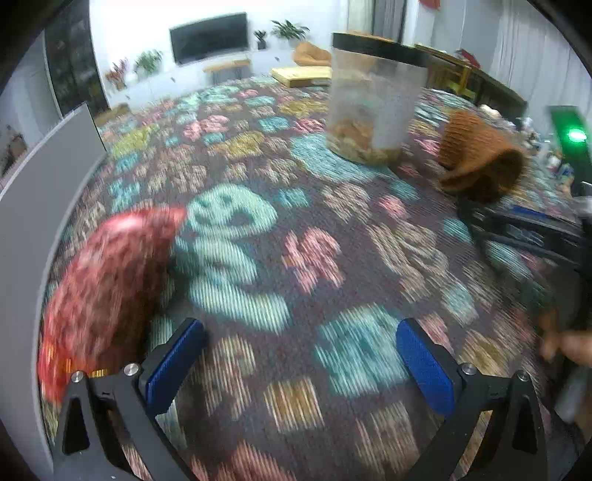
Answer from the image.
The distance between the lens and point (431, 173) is 7.9 inches.
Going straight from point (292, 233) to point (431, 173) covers 6.6 inches.
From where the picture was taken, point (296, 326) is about 4.7 inches away.
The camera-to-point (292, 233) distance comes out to 6.0 inches.
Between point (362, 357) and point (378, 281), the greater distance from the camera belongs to point (378, 281).
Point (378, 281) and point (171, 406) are 5.6 inches apart.
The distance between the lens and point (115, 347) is 3.0 inches.
